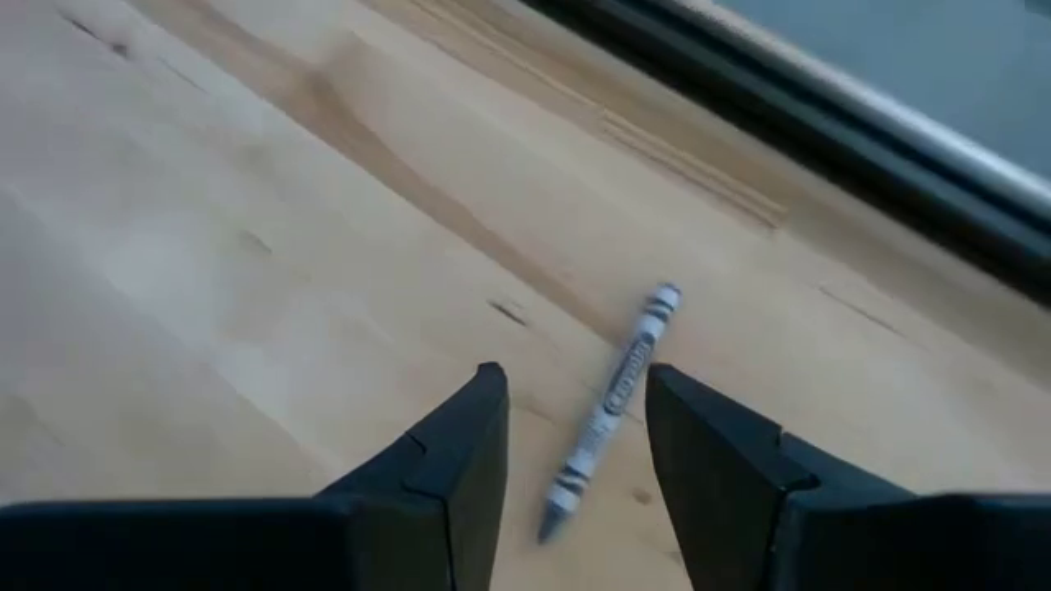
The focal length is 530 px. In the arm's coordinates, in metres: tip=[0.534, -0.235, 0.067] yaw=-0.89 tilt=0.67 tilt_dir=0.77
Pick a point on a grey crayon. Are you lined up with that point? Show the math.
Grey crayon: at (662, 302)
Spot straight below the gripper: (583, 414)
Offset right in the image ≈ 0.027 m
Offset up in the image ≈ 0.037 m
Image right, in the arm's axes = (cos(yaw), sin(yaw)) = (cos(-0.89), sin(-0.89)) = (0.629, -0.777)
Image up, in the arm's axes = (-sin(yaw), cos(yaw)) = (0.777, 0.629)
Move = offset right × image right + offset up × image up = 0.027 × (0.629, -0.777) + 0.037 × (0.777, 0.629) = (0.046, 0.002) m
Goal = tip + move = (0.534, -0.235) + (0.046, 0.002) = (0.580, -0.233) m
Distance to move = √(0.046² + 0.002²) = 0.046 m
Lined up (within 0.02 m)? 0.046 ≥ 0.02, so no
